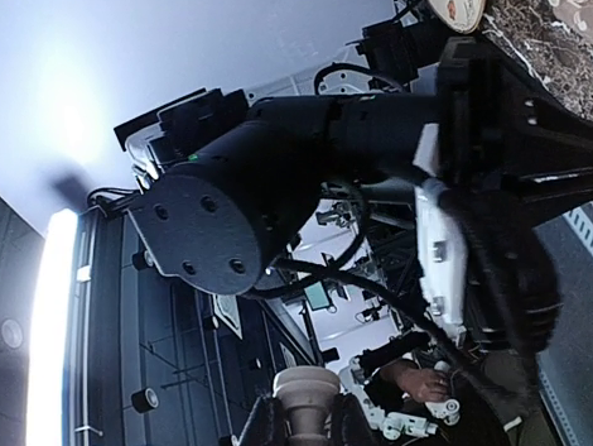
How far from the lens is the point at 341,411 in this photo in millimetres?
85

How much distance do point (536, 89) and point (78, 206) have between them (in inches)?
36.05

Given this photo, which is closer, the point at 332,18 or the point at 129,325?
the point at 332,18

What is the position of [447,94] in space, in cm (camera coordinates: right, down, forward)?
(6.0, -5.1, 16.0)

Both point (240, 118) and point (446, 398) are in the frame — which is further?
point (446, 398)

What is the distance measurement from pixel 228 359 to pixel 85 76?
13.668ft

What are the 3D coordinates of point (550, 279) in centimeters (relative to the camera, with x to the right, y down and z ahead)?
(6.8, 1.6, 10.2)

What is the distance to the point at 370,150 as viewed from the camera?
0.20 meters

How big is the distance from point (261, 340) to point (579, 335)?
445.1 centimetres

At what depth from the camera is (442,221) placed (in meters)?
0.13

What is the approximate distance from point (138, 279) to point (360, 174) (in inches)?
166.50

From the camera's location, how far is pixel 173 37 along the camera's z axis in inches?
26.56

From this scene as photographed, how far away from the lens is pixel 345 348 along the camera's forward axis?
3.77 meters

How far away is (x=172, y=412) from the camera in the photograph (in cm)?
370.4

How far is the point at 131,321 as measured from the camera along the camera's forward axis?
150.03 inches

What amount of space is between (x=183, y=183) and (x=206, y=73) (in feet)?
2.14

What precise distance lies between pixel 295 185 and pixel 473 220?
0.267 ft

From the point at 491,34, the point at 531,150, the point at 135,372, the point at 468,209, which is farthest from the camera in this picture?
the point at 135,372

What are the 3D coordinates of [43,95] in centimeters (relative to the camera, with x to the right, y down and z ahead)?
(-46.7, -22.6, 67.8)

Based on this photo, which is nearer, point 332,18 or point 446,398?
point 332,18

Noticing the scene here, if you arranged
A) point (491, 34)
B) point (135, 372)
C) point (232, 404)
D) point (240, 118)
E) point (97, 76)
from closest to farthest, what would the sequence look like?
point (240, 118), point (491, 34), point (97, 76), point (135, 372), point (232, 404)

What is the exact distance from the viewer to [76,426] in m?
0.57

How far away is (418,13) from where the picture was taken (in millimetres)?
586
